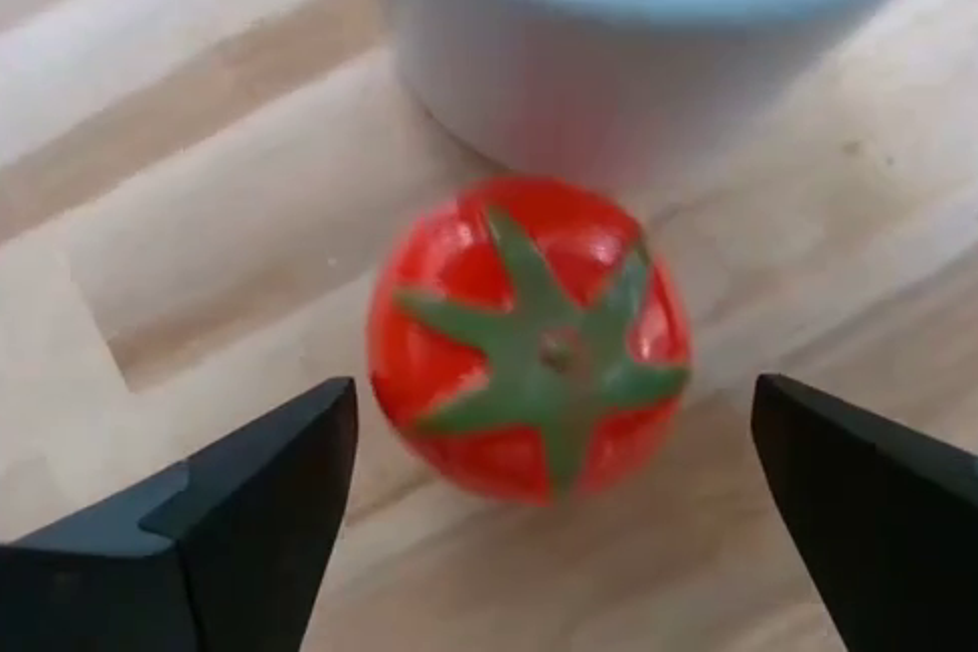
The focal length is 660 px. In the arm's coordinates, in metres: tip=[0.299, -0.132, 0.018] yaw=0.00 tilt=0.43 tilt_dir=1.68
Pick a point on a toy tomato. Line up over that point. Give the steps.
Toy tomato: pixel (532, 337)
Spot straight below the gripper: (565, 400)
Error right in the picture ≈ -0.005 m
Error up in the picture ≈ 0.011 m
Picture right, in the arm's axes = (cos(yaw), sin(yaw)) = (cos(0.00), sin(0.00)) = (1.000, 0.000)
Picture up, in the arm's axes = (-sin(yaw), cos(yaw)) = (0.000, 1.000)
Move = error right × picture right + error up × picture up = -0.005 × (1.000, 0.000) + 0.011 × (0.000, 1.000) = (-0.005, 0.011) m
Goal = tip + move = (0.299, -0.132) + (-0.005, 0.011) = (0.294, -0.121) m
Distance to move = √((-0.005)² + 0.011²) = 0.012 m
Lined up already (within 0.02 m)? 0.012 < 0.02, so yes
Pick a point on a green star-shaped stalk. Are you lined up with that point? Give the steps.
Green star-shaped stalk: pixel (566, 379)
Spot straight below the gripper: (565, 400)
Error right in the picture ≈ 0.000 m
Error up in the picture ≈ 0.005 m
Picture right, in the arm's axes = (cos(yaw), sin(yaw)) = (cos(0.00), sin(0.00)) = (1.000, 0.000)
Picture up, in the arm's axes = (-sin(yaw), cos(yaw)) = (0.000, 1.000)
Move = error right × picture right + error up × picture up = 0.000 × (1.000, 0.000) + 0.005 × (0.000, 1.000) = (0.000, 0.005) m
Goal = tip + move = (0.299, -0.132) + (0.000, 0.005) = (0.299, -0.127) m
Distance to move = √(0.000² + 0.005²) = 0.005 m
Lined up (within 0.02 m)? 0.005 < 0.02, so yes
